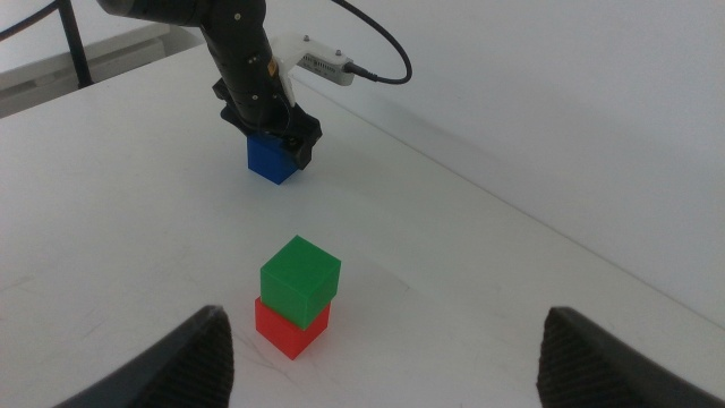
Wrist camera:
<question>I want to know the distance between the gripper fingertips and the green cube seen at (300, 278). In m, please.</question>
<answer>0.312</answer>
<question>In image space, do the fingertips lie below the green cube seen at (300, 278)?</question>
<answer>yes</answer>
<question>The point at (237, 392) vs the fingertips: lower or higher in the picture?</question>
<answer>lower</answer>
